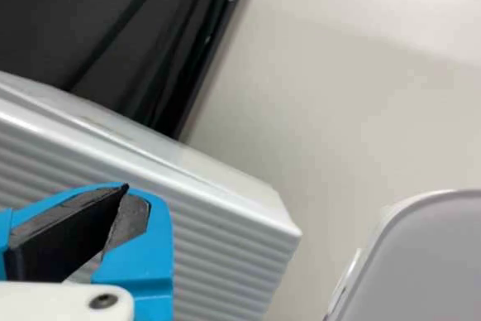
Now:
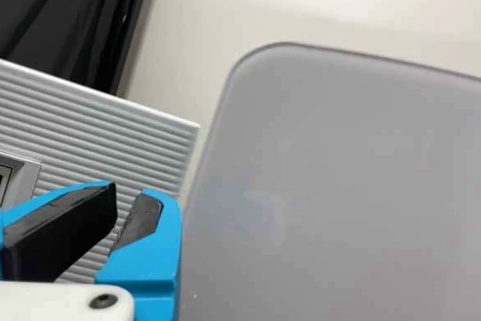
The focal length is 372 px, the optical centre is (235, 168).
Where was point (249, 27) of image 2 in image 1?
[345, 63]
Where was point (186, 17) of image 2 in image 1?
[274, 45]
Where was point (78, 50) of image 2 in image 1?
[156, 70]
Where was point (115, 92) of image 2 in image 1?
[188, 115]
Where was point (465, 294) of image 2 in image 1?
out of view
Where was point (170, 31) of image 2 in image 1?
[255, 58]
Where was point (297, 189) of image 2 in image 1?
out of view
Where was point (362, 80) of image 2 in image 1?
out of view
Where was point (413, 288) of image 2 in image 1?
out of view
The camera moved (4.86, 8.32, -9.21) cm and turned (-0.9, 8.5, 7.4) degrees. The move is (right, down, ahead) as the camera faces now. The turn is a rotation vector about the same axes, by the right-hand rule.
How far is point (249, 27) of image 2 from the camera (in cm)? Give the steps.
Same point in image 1: (345, 63)
Lens distortion: small
Without the rotation = (345, 63) rotated by (0.9, -8.5, -7.4) degrees = (273, 50)
Parallax in x = 273 - 249 = 24 px
Pixels from centre = 273 - 235 = 38 px
Depth = (focal length * move right - pixels from centre * move ahead) / parallax = (372 * 4.86 - 38 * (-9.21)) / 24 = (1807.92 - (-349.98)) / 24 = 2157.9 / 24 = 89.9 cm
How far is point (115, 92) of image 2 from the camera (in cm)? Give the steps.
Same point in image 1: (188, 115)
Lens distortion: small
Without the rotation = (188, 115) rotated by (0.9, -8.5, -7.4) degrees = (123, 118)
Parallax in y = 118 - 92 = 26 px
Pixels from centre = 118 - 168 = -50 px
Depth = (focal length * move down - pixels from centre * move ahead) / parallax = (372 * 8.32 - (-50) * (-9.21)) / 26 = (3095.04 - 460.5) / 26 = 2634.54 / 26 = 101.3 cm
